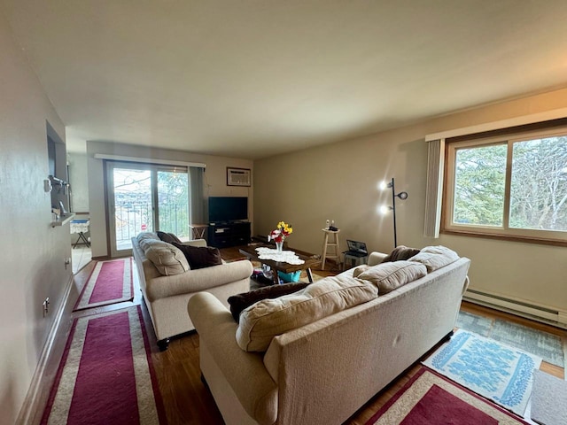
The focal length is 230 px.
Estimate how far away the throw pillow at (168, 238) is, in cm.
282.6
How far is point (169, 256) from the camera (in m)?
1.946
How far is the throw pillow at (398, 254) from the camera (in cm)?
221.9
